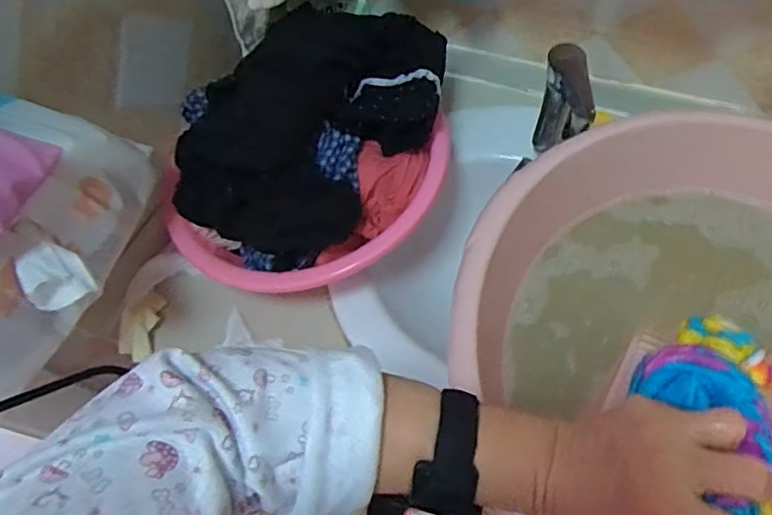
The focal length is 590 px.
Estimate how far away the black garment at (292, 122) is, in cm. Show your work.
Opposite edges: (176, 141), (431, 141)
Actual size ≈ 29.1 cm
Size in pixels = 431 − 176 = 255 px
Distance from the camera = focal length × actual size / size in pixels = 590 × 29.1 / 255 = 67.3 cm
